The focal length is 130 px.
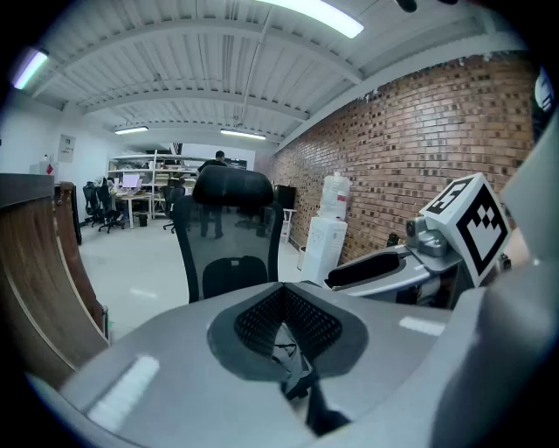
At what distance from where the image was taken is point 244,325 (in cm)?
6.1

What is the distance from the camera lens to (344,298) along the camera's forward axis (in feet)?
0.226

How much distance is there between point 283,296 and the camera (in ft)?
0.318

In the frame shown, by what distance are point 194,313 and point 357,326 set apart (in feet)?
0.267

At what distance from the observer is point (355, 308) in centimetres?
5.7

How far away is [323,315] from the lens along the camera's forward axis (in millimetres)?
64

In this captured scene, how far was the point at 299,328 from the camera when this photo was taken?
0.082 metres

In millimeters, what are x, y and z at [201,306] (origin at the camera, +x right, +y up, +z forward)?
(-46, -50, 60)

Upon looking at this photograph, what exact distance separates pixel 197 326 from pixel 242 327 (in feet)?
0.082

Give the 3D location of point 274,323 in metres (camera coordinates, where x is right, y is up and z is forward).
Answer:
(-0.005, -0.084, 0.090)

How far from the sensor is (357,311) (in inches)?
2.15

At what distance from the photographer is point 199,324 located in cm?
4.6

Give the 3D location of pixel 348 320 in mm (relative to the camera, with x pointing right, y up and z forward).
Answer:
(34, -51, 52)

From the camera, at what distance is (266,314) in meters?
0.081
